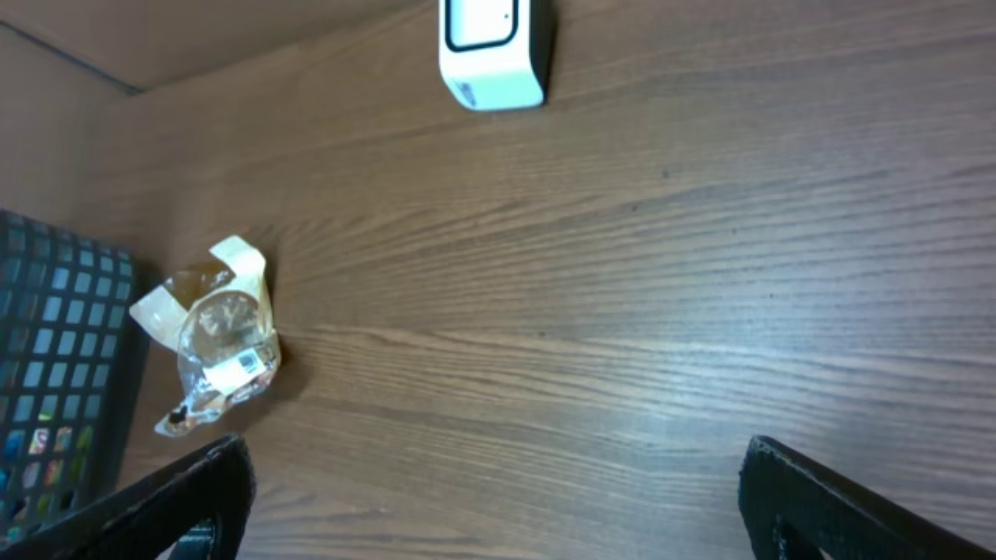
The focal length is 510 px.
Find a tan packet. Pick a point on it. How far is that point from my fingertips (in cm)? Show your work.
Where the fingertips would meet: at (492, 462), depth ≈ 9.5 cm
Tan packet: at (206, 313), depth ≈ 50.8 cm
Forward = object depth − fingertip depth = 50.8 − 9.5 = 41.3 cm
Right of the fingertips ≈ -29.0 cm
Down from the fingertips ≈ 0.2 cm
Total distance = √(forward² + right² + down²) = √(41.3² + (-29.0)² + 0.2²) = 50.5 cm
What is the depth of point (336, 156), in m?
0.57
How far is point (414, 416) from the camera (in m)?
0.45
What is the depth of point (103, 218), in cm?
79.8
